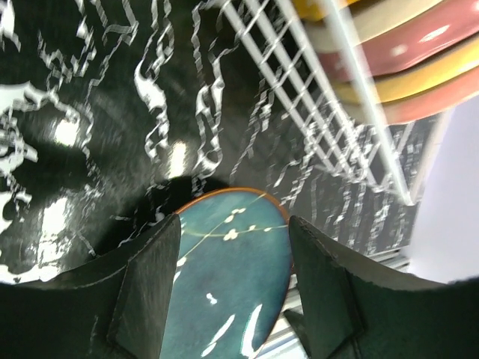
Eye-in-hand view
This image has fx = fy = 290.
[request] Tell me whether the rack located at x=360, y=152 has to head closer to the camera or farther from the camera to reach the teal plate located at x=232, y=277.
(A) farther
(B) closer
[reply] B
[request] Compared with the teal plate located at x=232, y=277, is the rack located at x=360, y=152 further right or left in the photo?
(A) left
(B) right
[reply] B
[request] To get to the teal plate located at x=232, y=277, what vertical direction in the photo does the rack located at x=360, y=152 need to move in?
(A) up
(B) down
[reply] B
